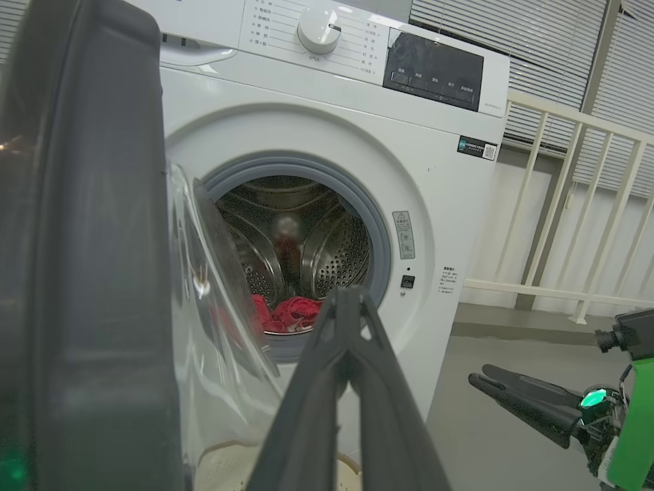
> Estimate depth: the white railing at pixel column 637, row 204. Tell me briefly.
Around 1.404 m.
> Less than 0.06 m between the lens and the spot at column 70, row 80? (yes/no)
No
> Depth order question: does the spot at column 586, row 329 come after the spot at column 151, row 303 going away from the camera? (yes/no)
Yes
